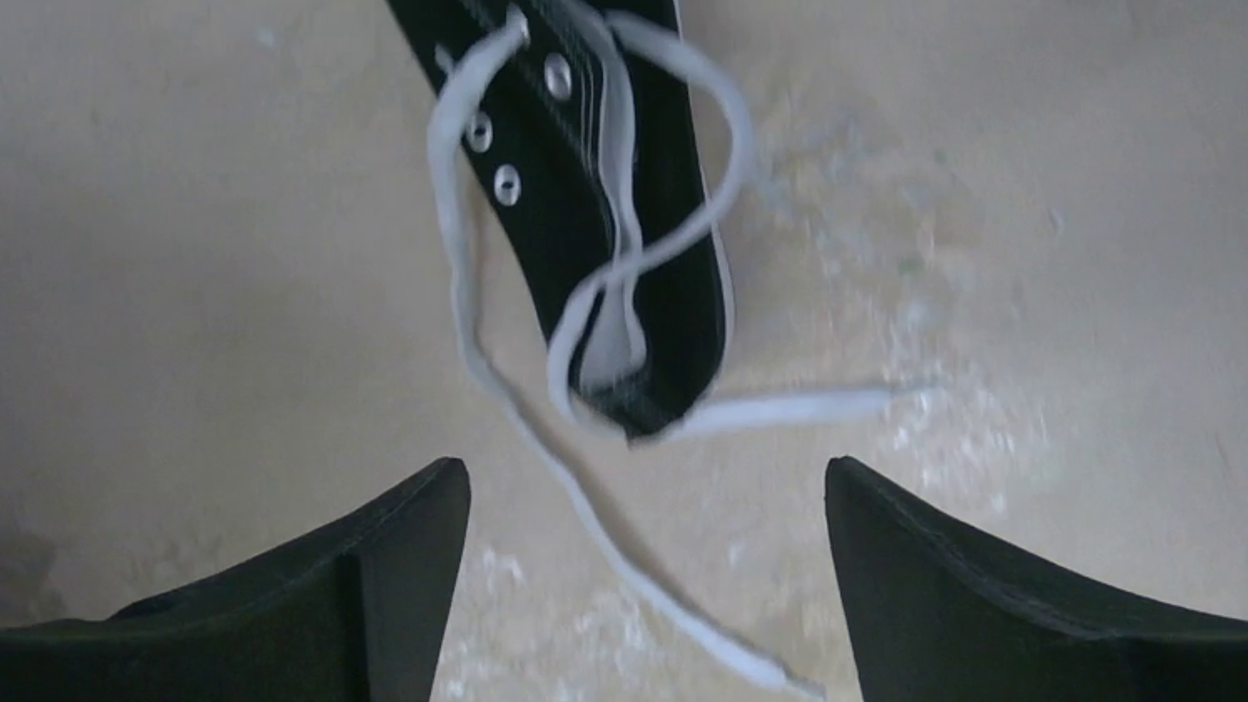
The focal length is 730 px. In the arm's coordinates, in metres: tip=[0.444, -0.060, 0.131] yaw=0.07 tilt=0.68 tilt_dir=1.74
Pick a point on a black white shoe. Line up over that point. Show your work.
Black white shoe: at (563, 67)
Spot straight below the gripper: (668, 396)
Error right in the image ≈ -0.029 m
Error up in the image ≈ 0.093 m
Image right, in the arm's axes = (cos(yaw), sin(yaw)) = (cos(0.07), sin(0.07)) = (0.998, 0.070)
Image up, in the arm's axes = (-sin(yaw), cos(yaw)) = (-0.070, 0.998)
Move = error right × image right + error up × image up = -0.029 × (0.998, 0.070) + 0.093 × (-0.070, 0.998) = (-0.035, 0.091) m
Goal = tip + move = (0.444, -0.060) + (-0.035, 0.091) = (0.409, 0.031) m
Distance to move = √((-0.035)² + 0.091²) = 0.097 m
Lined up to begin with (within 0.02 m)? 0.097 ≥ 0.02, so no
